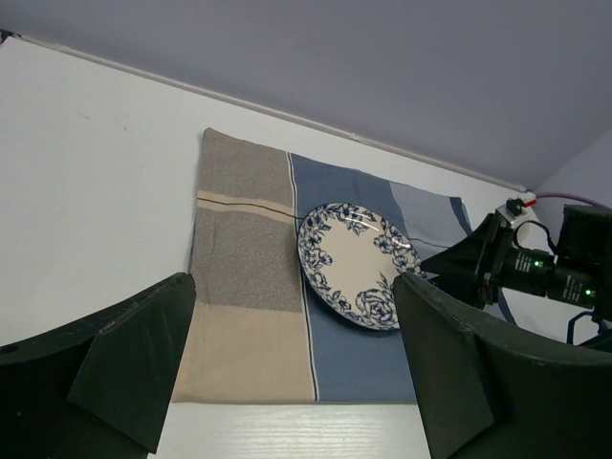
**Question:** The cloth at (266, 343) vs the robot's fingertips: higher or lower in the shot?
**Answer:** The cloth at (266, 343) is lower in the shot.

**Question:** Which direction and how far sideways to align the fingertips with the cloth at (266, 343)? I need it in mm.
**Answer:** Estimate: 42 mm to the left.

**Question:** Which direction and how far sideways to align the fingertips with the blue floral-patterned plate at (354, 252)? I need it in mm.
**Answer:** Estimate: 75 mm to the right.

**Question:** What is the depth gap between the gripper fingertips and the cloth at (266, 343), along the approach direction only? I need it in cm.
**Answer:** 9.0 cm from the fingertips.

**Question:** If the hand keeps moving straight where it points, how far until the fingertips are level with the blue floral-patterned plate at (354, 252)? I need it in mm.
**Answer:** Looks like 252 mm.

